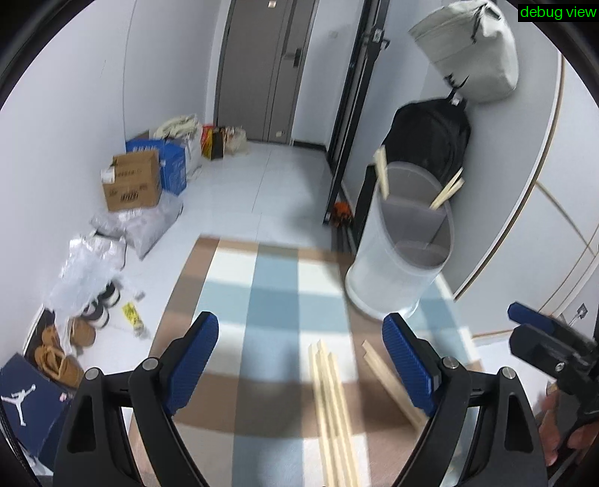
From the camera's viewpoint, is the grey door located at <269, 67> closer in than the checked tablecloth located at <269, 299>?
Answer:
No
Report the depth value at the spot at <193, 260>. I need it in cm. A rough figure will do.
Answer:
Somewhere near 31 cm.
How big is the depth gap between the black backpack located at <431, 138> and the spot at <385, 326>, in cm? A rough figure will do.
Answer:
Looks like 26 cm.
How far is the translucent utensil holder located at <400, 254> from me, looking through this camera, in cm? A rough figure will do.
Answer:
I'd say 22 cm.
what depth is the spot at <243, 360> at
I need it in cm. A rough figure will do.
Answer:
22 cm, roughly.
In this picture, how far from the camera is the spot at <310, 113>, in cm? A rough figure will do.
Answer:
202 cm or so.
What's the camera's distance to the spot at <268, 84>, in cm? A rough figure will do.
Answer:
I'd say 180 cm.
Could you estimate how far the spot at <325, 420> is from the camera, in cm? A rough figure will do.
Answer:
About 18 cm.
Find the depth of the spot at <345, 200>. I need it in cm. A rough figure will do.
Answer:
131 cm.
